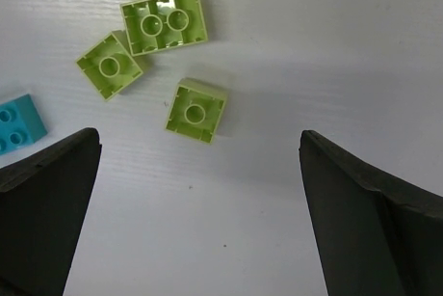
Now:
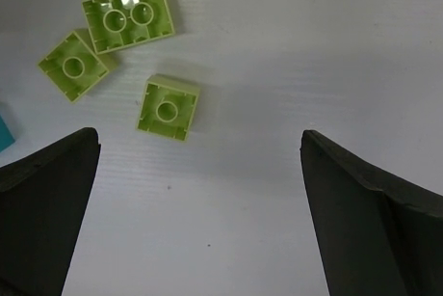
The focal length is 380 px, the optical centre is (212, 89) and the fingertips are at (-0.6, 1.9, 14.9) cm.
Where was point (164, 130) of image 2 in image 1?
[190, 132]
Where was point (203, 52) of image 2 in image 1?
[233, 59]
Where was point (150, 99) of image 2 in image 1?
[180, 102]
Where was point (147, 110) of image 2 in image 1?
[176, 112]
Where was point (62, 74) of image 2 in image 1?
[97, 73]
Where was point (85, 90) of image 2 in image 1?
[118, 89]
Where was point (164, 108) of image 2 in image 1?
[192, 111]
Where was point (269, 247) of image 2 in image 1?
[282, 252]
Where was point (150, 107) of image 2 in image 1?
[179, 109]
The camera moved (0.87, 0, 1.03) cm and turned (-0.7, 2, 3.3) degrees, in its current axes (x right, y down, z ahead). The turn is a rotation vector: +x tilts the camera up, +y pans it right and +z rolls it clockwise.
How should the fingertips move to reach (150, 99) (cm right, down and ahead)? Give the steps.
Same point in image 1: (180, 102)
Lens distortion: small
Without the rotation = (180, 102) rotated by (0.7, -2, -3.3) degrees = (167, 100)
Parallax in x = 167 - 150 = 17 px
Pixels from centre = 167 - 212 = -45 px
Depth = (focal length * move right - pixels from centre * move ahead) / parallax = (380 * 0.87 - (-45) * 1.03) / 17 = (330.6 - (-46.35)) / 17 = 376.95 / 17 = 22.2 cm
Right of the camera = (x - centre x) * depth / focal length = (150 - 212) * 22.2 / 380 = -3.6 cm
Down from the camera = (y - centre y) * depth / focal length = (99 - 89) * 22.2 / 380 = 0.6 cm
From the fingertips = (right, down, depth) - fingertips = (-3.6, 0.6, 22.2) - (-0.6, 1.9, 14.9) = (-3.0, -1.3, 7.3) cm
Would the fingertips close on that exact spot? no
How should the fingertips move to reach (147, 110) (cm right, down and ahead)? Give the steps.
Same point in image 1: (176, 112)
Lens distortion: small
Without the rotation = (176, 112) rotated by (0.7, -2, -3.3) degrees = (164, 110)
Parallax in x = 164 - 147 = 17 px
Pixels from centre = 164 - 212 = -48 px
Depth = (focal length * move right - pixels from centre * move ahead) / parallax = (380 * 0.87 - (-48) * 1.03) / 17 = (330.6 - (-49.44)) / 17 = 380.04 / 17 = 22.4 cm
Right of the camera = (x - centre x) * depth / focal length = (147 - 212) * 22.4 / 380 = -3.8 cm
Down from the camera = (y - centre y) * depth / focal length = (110 - 89) * 22.4 / 380 = 1.2 cm
From the fingertips = (right, down, depth) - fingertips = (-3.8, 1.2, 22.4) - (-0.6, 1.9, 14.9) = (-3.2, -0.7, 7.5) cm
Would the fingertips close on that exact spot? no
